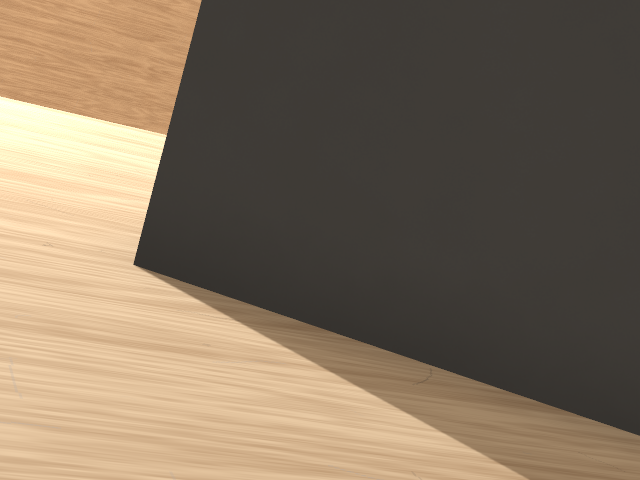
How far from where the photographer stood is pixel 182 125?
436 mm

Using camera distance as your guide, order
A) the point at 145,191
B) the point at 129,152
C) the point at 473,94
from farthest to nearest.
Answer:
the point at 129,152 → the point at 145,191 → the point at 473,94

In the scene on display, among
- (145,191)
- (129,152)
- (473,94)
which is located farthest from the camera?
(129,152)

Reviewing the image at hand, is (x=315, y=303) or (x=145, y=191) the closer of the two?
(x=315, y=303)

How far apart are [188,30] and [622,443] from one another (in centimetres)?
293.3

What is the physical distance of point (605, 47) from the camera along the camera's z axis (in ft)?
1.309

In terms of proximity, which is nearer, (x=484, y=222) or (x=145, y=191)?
(x=484, y=222)

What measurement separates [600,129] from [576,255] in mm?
46

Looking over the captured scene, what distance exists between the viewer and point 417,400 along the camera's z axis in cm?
37.9

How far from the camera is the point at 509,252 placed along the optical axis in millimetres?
415

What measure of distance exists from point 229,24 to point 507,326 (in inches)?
6.05

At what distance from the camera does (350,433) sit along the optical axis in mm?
330

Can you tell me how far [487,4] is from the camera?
1.332 ft

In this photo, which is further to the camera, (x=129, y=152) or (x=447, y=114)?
(x=129, y=152)

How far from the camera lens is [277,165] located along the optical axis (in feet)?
1.410

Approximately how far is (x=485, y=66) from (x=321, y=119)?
2.50 inches

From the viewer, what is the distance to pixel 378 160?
0.421 metres

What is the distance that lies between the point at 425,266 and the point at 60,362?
0.508 ft

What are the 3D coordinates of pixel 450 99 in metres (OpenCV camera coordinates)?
(0.048, -0.051, 0.413)

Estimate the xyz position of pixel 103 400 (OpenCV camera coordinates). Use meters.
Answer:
(-0.058, 0.043, 0.301)

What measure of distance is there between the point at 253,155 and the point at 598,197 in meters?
0.129

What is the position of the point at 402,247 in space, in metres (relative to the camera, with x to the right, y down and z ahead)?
(0.031, 0.003, 0.424)

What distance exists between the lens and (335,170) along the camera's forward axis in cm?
42.5
